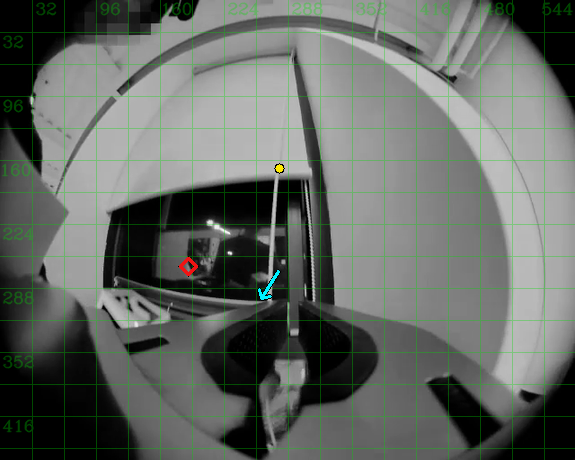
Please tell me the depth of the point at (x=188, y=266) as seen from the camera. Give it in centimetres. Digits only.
28.5
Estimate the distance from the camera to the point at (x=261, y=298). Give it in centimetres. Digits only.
26.3
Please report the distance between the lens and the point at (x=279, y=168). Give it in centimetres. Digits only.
28.2
